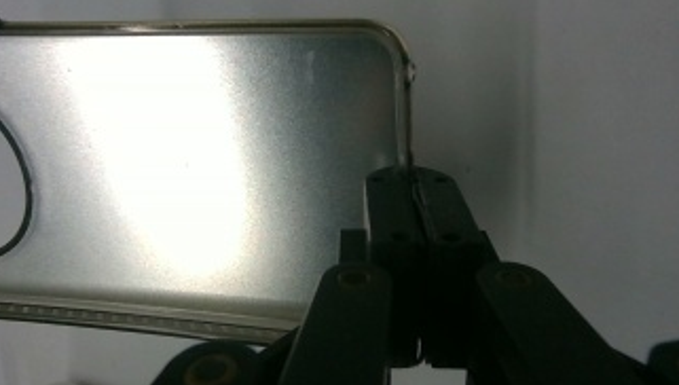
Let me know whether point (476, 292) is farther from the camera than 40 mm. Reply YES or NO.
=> YES
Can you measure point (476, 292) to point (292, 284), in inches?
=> Around 2.6 in.
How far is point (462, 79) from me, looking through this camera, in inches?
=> Looks like 5.7 in.
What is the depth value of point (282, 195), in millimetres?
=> Estimated at 109 mm.
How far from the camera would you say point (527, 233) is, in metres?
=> That's 0.143 m.
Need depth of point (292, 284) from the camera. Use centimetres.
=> Roughly 12.5 cm.
